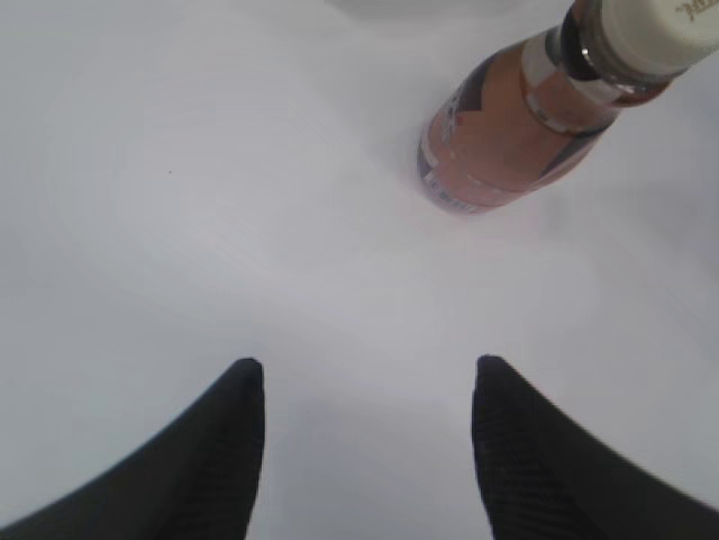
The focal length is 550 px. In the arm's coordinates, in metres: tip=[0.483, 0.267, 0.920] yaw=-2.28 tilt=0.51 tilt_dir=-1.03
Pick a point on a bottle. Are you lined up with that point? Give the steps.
Bottle: at (533, 109)
Where the gripper would land: (312, 351)
Offset right in the picture ≈ 0.063 m
Offset up in the picture ≈ 0.085 m
Picture right, in the arm's axes = (cos(yaw), sin(yaw)) = (cos(-2.28), sin(-2.28)) = (-0.651, -0.759)
Picture up, in the arm's axes = (-sin(yaw), cos(yaw)) = (0.759, -0.651)
Move = offset right · picture right + offset up · picture up = 0.063 · (-0.651, -0.759) + 0.085 · (0.759, -0.651) = (0.024, -0.103) m
Goal = tip + move = (0.483, 0.267) + (0.024, -0.103) = (0.507, 0.164) m
Length of the move = √(0.024² + (-0.103)²) = 0.106 m
Lined up (within 0.02 m)? 0.106 ≥ 0.02, so no
